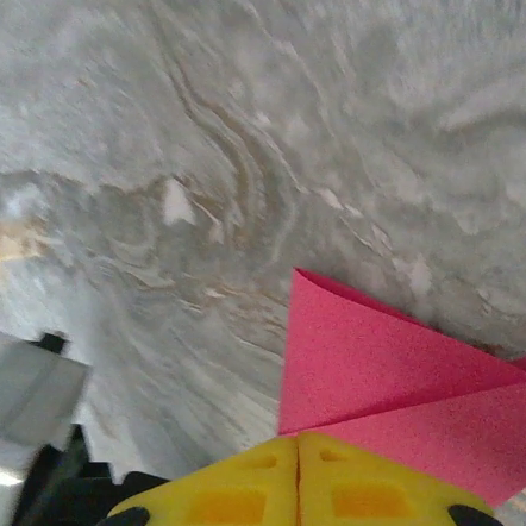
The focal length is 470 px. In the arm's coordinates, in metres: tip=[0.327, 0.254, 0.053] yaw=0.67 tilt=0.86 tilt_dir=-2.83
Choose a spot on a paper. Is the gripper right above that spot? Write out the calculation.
Paper: pixel (484, 423)
Going straight down, the gripper lands at: (391, 408)
Error right in the image ≈ 0.023 m
Error up in the image ≈ 0.005 m (measured in the arm's xy plane; from this camera angle, the point appears below the landing spot)
Image right, in the arm's axes = (cos(yaw), sin(yaw)) = (cos(0.67), sin(0.67)) = (0.784, 0.621)
Image up, in the arm's axes = (-sin(yaw), cos(yaw)) = (-0.621, 0.784)
Move = error right × image right + error up × image up = 0.023 × (0.784, 0.621) + 0.005 × (-0.621, 0.784) = (0.015, 0.018) m
Goal = tip + move = (0.327, 0.254) + (0.015, 0.018) = (0.342, 0.272) m
Distance to move = √(0.015² + 0.018²) = 0.023 m
Lined up (within 0.02 m)? 0.023 ≥ 0.02, so no
